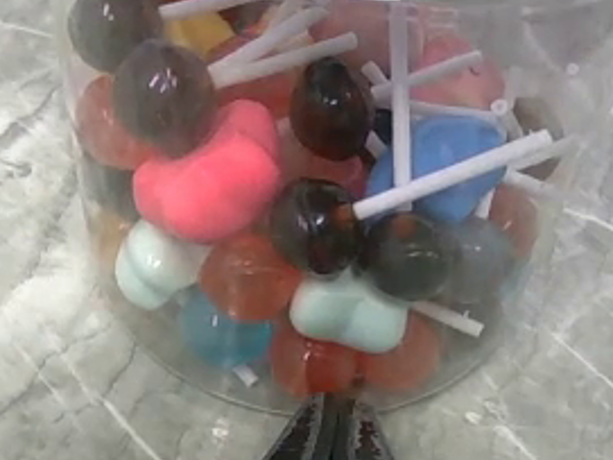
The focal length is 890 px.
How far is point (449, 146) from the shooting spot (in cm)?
10.8

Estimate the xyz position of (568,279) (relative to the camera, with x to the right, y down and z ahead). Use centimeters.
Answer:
(5.4, 1.0, 18.0)

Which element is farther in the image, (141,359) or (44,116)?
(44,116)

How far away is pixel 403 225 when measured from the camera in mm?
113

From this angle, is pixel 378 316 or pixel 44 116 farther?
pixel 44 116

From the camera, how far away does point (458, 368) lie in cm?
15.5

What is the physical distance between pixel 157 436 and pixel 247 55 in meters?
0.07

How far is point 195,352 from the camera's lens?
0.480ft

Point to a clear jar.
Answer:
[338,152]

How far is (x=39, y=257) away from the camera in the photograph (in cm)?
17.1

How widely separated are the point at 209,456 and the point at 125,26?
74 mm

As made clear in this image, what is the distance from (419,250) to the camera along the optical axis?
115 millimetres

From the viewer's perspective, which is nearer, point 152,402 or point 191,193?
point 191,193

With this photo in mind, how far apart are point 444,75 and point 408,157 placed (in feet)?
0.04

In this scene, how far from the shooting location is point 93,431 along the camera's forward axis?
14.8 cm

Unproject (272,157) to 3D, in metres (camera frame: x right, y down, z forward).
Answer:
(-0.004, -0.009, 0.111)

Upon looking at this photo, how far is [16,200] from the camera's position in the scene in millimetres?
180

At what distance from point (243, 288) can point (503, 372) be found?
2.42 inches
